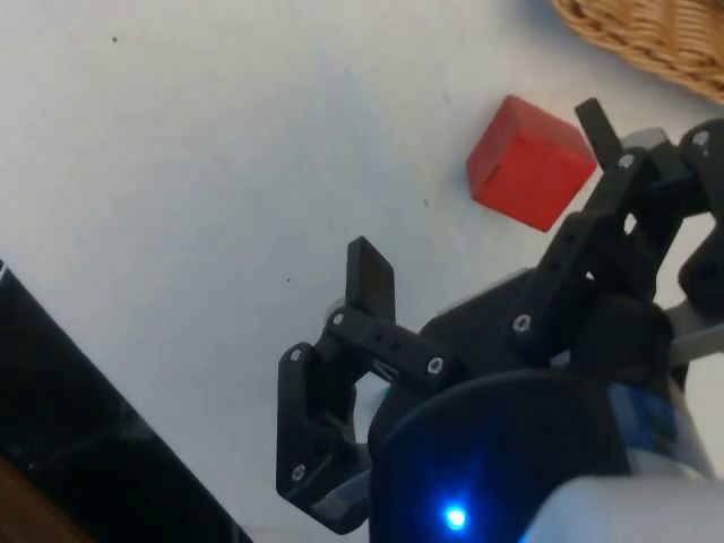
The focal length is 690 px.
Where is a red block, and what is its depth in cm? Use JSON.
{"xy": [532, 162], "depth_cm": 36.6}
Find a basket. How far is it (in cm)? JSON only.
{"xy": [645, 35], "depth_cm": 32.3}
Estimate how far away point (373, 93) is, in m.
0.398
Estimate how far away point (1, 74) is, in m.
0.401
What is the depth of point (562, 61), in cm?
38.4
